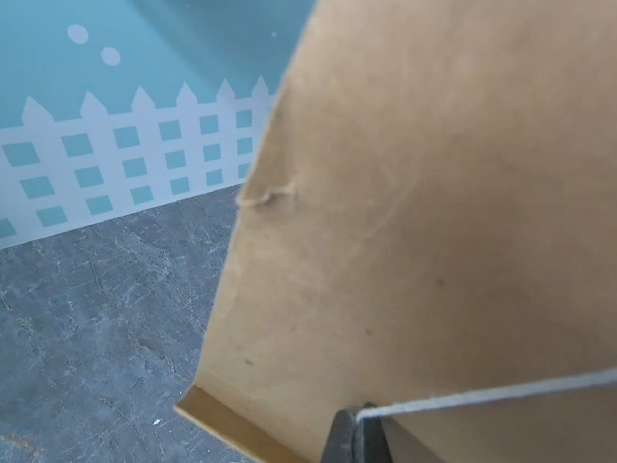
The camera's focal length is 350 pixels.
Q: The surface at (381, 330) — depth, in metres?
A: 0.076
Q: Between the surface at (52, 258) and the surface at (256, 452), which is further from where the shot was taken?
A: surface at (52, 258)
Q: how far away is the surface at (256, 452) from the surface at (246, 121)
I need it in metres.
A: 0.568
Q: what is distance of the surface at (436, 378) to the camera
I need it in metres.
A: 0.076
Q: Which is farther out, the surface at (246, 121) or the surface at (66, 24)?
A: surface at (246, 121)
